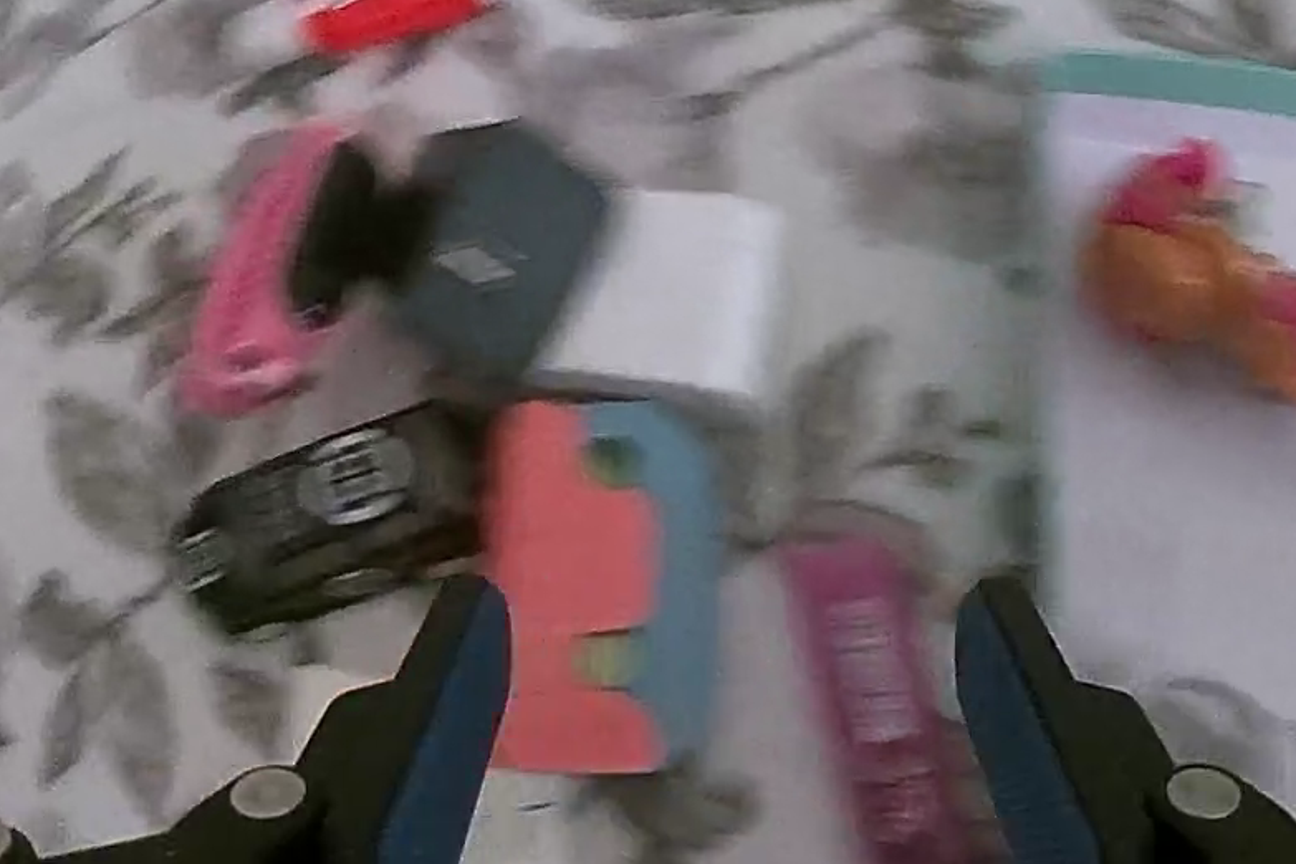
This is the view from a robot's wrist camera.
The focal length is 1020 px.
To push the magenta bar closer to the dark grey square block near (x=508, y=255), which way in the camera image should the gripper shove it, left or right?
left
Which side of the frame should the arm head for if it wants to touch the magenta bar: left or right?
right
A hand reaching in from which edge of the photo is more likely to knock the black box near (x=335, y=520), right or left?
left
